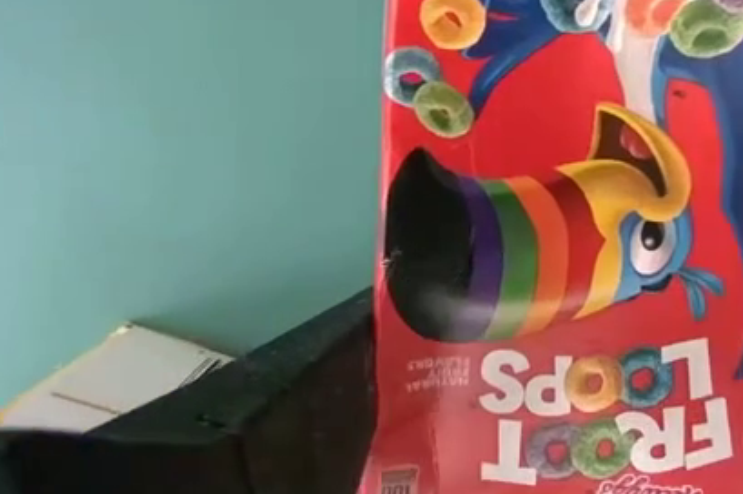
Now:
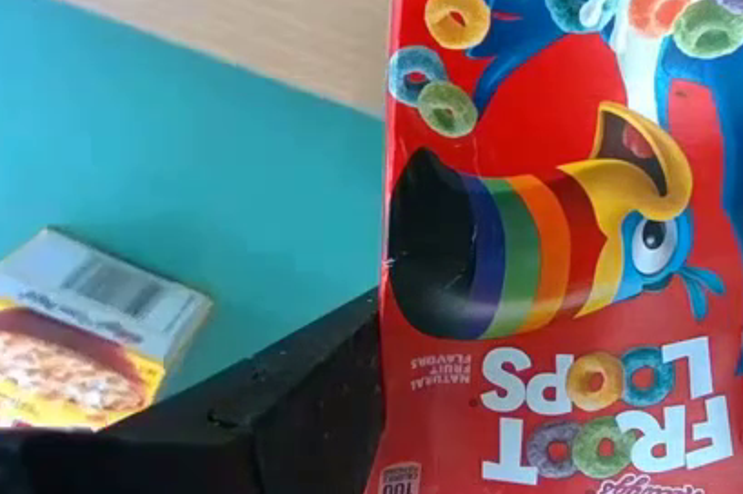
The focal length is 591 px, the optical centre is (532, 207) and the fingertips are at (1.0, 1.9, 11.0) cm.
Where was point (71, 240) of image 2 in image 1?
[159, 334]
